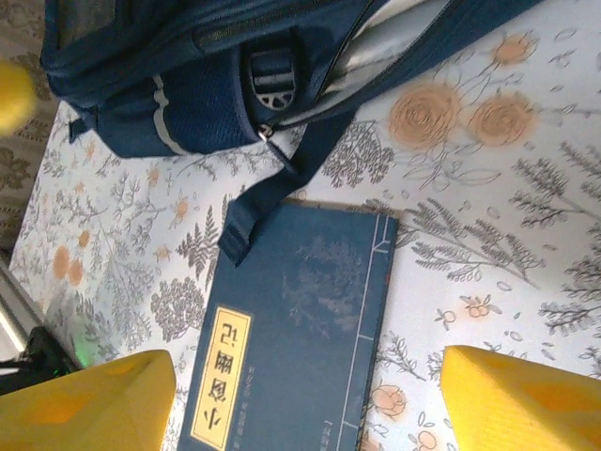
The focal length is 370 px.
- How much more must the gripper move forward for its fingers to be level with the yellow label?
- 11.4 centimetres
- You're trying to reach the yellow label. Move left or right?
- Left
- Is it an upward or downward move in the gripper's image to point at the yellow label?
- Down
